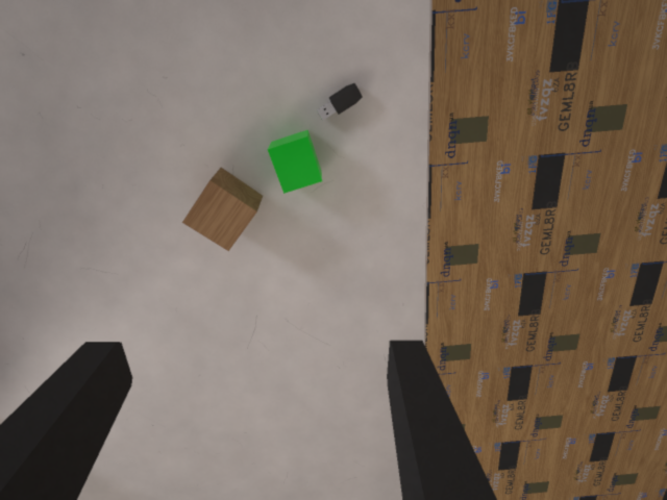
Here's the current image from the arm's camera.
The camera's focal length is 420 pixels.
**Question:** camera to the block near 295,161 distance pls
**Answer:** 29.7cm.

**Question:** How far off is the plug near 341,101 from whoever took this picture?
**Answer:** 29.9cm.

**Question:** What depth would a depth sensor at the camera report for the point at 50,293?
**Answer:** 36.5cm.

